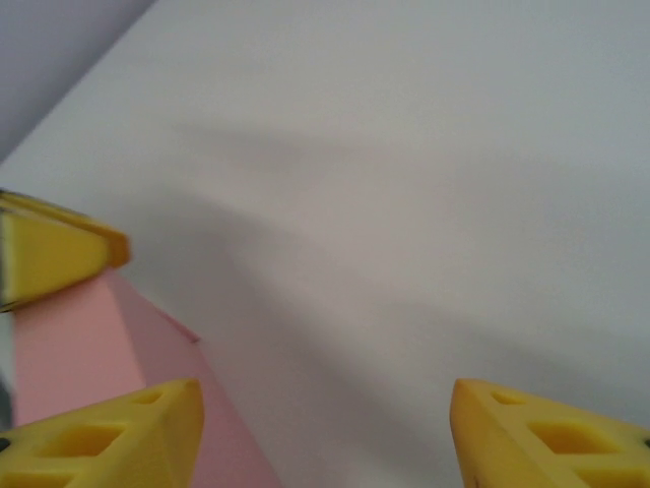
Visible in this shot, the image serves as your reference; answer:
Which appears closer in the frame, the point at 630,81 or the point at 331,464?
the point at 331,464

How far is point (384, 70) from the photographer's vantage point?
32.4cm

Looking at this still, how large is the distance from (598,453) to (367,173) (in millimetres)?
229

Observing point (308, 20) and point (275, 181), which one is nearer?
point (275, 181)

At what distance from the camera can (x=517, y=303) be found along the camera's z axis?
193 mm

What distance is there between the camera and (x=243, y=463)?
0.584ft

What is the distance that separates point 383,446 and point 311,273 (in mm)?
107

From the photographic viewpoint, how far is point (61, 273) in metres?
0.161

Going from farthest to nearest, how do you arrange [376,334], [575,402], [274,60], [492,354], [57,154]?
[57,154], [274,60], [376,334], [492,354], [575,402]

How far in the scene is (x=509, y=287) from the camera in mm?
199

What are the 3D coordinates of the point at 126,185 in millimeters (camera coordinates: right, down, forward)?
(-197, -57, 387)

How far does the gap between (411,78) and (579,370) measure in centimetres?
23.2

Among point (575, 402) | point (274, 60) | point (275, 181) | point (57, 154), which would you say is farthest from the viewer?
point (57, 154)

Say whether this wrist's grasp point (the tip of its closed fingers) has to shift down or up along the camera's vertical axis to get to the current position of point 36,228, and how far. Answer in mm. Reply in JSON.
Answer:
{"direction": "up", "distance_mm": 42}

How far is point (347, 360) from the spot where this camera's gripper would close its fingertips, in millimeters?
120

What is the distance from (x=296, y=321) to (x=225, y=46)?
1.209 ft

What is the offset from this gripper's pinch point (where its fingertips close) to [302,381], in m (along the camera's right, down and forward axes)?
(-0.014, 0.039, 0.120)

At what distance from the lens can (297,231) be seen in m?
0.272

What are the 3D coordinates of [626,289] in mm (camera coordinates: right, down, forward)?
(136, 21, 178)

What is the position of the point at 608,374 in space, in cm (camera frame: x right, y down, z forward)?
(11.8, 5.5, 16.5)

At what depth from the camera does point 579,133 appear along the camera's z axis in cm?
22.7

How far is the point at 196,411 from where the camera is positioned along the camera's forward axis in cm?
8.9

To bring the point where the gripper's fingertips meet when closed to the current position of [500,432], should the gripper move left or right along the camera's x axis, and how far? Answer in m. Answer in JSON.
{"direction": "right", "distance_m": 0.030}

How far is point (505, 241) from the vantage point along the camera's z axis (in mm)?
212

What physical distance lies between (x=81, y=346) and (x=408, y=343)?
147 millimetres
